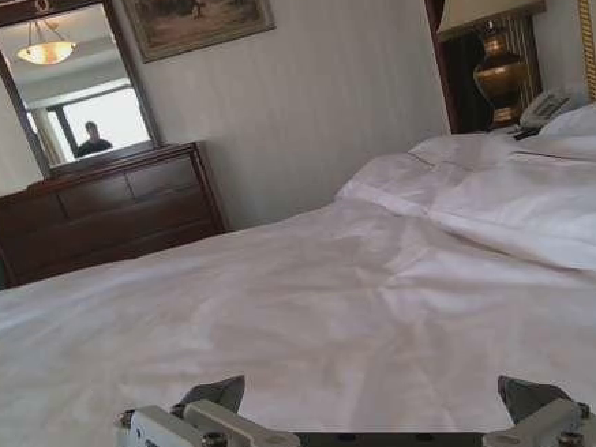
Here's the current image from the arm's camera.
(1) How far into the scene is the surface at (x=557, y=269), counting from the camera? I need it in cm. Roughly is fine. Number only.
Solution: 59
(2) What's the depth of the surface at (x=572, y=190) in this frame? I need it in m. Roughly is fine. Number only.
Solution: 0.61
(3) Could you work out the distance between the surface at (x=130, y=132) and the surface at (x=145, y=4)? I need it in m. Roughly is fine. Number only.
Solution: 0.72
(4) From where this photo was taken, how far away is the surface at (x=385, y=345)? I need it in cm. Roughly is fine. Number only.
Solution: 55
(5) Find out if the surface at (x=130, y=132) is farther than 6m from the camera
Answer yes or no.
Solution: no
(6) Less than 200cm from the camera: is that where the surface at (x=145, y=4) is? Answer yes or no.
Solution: no
